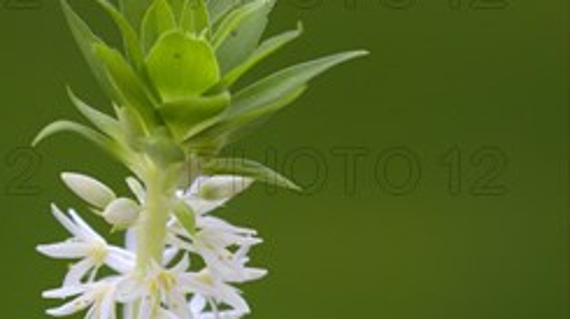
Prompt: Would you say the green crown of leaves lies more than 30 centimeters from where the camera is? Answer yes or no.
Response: yes

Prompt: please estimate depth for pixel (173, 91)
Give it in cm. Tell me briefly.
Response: Roughly 66.7 centimeters from the viewpoint.

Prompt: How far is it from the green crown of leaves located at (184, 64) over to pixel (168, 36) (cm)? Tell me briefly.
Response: My estimate is 0.9 centimeters.

